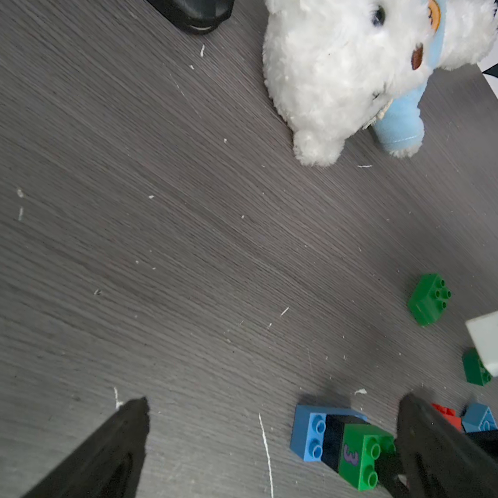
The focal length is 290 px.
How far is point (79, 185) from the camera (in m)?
0.178
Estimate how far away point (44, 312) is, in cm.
16.3
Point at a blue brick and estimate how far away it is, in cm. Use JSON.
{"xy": [310, 416], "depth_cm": 22.2}
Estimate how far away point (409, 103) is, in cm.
27.6
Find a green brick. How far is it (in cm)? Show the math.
Position in the image: (430, 299)
Edges: (418, 322), (441, 277)
Apparent span = sqrt((441 - 418)^2 + (322 - 277)^2) = 51 px
Real span: about 5.3 cm
Distance from the camera = focal length * real span / apparent span = 290 * 5.3 / 51 = 30.1 cm
